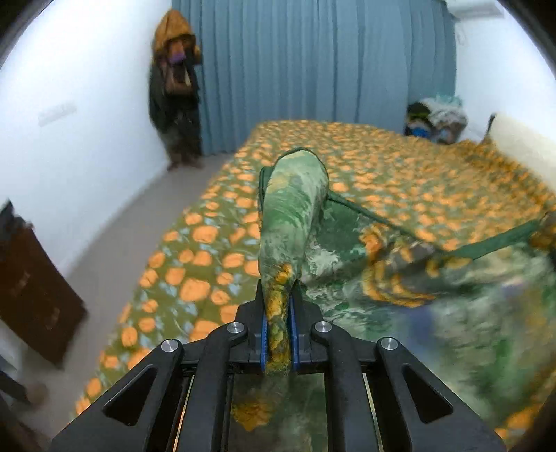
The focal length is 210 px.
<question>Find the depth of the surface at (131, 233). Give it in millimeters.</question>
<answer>Close to 1290 millimeters.</answer>
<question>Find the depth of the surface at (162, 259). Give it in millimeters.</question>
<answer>Close to 374 millimeters.</answer>
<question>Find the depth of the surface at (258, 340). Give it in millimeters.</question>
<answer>Close to 72 millimeters.</answer>
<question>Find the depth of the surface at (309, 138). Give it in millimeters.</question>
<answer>Close to 1035 millimeters.</answer>
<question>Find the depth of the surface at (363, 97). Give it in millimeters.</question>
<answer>Close to 1744 millimeters.</answer>
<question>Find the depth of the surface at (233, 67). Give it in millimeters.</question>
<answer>Close to 1711 millimeters.</answer>
